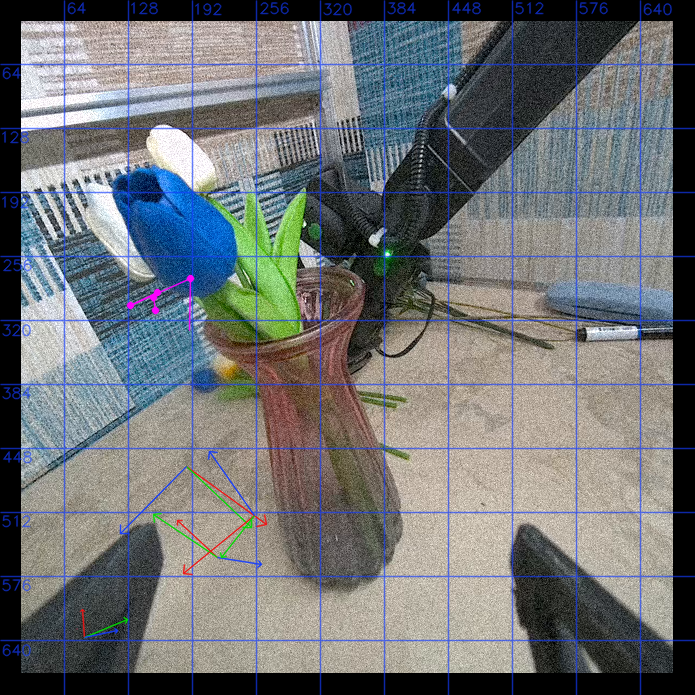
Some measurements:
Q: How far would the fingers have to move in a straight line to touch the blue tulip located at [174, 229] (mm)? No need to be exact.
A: 99
